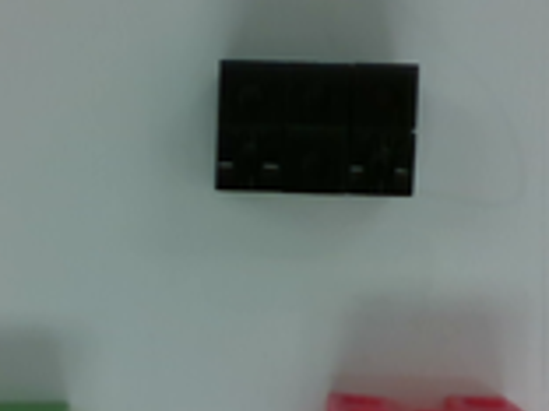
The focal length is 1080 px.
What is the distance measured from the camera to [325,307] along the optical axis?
1.154 feet

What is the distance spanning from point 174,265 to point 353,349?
0.213 ft

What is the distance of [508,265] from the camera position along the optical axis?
0.354 meters

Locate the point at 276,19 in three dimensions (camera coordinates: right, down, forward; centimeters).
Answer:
(0.0, -6.0, 34.8)

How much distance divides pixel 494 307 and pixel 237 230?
0.286ft

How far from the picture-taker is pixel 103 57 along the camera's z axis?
0.345 meters

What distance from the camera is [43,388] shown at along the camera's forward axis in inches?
13.70

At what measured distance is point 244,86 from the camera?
0.313m

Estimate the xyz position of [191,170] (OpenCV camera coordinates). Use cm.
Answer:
(-2.7, -1.1, 34.8)

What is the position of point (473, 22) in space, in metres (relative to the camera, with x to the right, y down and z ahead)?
(0.063, -0.058, 0.351)

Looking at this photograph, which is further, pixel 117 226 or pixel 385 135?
pixel 117 226

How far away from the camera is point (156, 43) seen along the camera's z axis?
346 mm

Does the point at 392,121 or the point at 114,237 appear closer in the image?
the point at 392,121

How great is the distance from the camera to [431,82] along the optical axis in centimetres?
35.1

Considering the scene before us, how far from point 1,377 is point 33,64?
0.102 metres

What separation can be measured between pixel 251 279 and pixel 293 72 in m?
0.074

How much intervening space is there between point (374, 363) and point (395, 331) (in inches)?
0.49

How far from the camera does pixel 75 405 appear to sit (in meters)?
0.349

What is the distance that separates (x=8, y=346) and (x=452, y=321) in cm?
14.5

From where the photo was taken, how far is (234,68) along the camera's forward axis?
1.024 ft

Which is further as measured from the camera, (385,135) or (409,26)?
(409,26)
